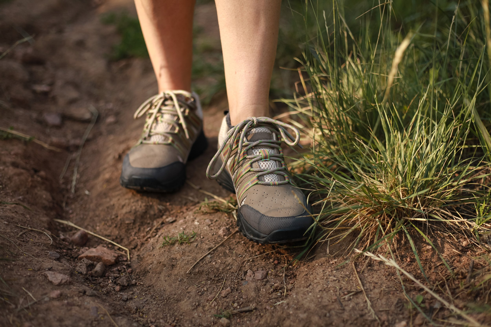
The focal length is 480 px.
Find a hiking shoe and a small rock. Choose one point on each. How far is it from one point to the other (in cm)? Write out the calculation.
Hiking shoe: at (261, 180), depth ≈ 68.5 cm
Small rock: at (100, 255), depth ≈ 68.5 cm
Gap across the image ≈ 25.4 cm
Depth gap = 68.5 - 68.5 = 0.0 cm
Distance = √(gap across the image² + depth gap²) = √(25.4² + 0.0²) = 25.4 cm
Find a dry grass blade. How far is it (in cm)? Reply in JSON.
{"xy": [425, 288], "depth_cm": 52.3}
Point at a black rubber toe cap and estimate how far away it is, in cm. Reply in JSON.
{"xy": [272, 226], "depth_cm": 63.4}
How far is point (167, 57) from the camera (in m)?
0.818
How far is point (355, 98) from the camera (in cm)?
77.6
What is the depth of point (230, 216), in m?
0.747
